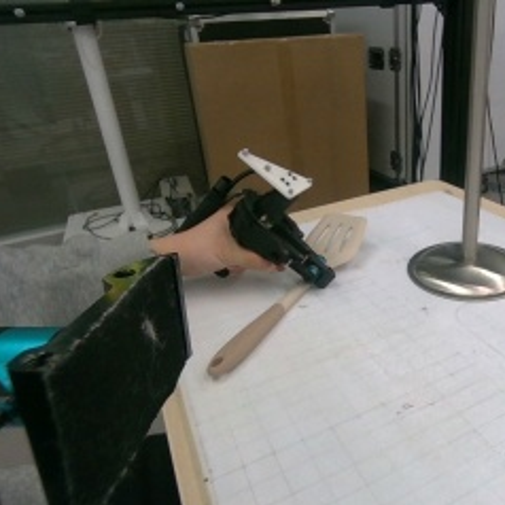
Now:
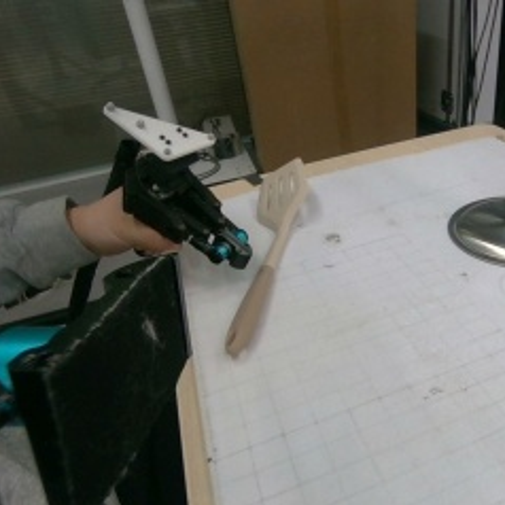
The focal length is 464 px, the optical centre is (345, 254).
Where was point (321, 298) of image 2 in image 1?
[298, 334]
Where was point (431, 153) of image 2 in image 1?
[388, 206]
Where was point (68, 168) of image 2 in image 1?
[17, 229]
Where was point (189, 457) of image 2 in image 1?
[187, 479]
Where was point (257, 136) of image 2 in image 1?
hidden
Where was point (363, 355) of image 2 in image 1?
[341, 380]
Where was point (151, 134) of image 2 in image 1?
moved
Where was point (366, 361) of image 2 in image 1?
[343, 386]
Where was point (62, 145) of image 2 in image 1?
[11, 206]
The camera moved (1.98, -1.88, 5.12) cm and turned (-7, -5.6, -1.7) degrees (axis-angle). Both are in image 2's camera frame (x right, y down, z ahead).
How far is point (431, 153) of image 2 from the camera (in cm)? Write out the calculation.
Same point in image 1: (388, 206)
Lens distortion: small
With the camera's turn undone = (388, 206) rotated by (7, 5.6, 1.7) degrees = (438, 149)
Parallax in x = 438 - 431 = 7 px, too small to triangulate
Estimated depth: about 71.3 cm
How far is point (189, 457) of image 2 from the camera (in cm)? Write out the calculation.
Same point in image 1: (187, 479)
Lens distortion: small
With the camera's turn undone = (187, 479) rotated by (7, 5.6, 1.7) degrees = (237, 404)
Parallax in y = 404 - 457 = -53 px
Pixels from centre = 404 - 254 = 150 px
Depth = (focal length * move down - pixels from centre * move ahead) / parallax = (464 * (-1.88) - 150 * 5.12) / (-53) = (-872.32 - 768) / (-53) = -1640.32 / (-53) = 30.9 cm
